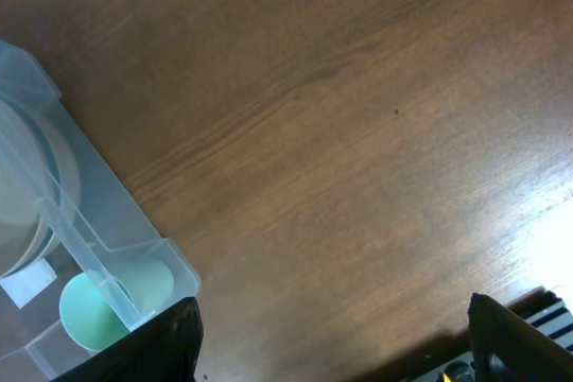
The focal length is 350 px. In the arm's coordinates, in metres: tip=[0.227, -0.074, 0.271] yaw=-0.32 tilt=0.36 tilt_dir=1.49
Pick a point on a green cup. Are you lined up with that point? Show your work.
Green cup: pixel (94, 328)
Where the gripper would land: (351, 202)
Error right in the image ~ -0.252 m
Error up in the image ~ -0.124 m
Image right, in the arm's axes = (cos(yaw), sin(yaw)) = (cos(-0.32), sin(-0.32)) = (0.949, -0.315)
Image up, in the arm's axes = (-sin(yaw), cos(yaw)) = (0.315, 0.949)
Move = error right * image right + error up * image up = -0.252 * (0.949, -0.315) + (-0.124) * (0.315, 0.949) = (-0.278, -0.038) m
Goal = tip + move = (0.227, -0.074) + (-0.278, -0.038) = (-0.051, -0.112) m
Distance to move = sqrt((-0.278)**2 + (-0.038)**2) = 0.281 m
Lined up (within 0.02 m)? 0.281 >= 0.02, so no
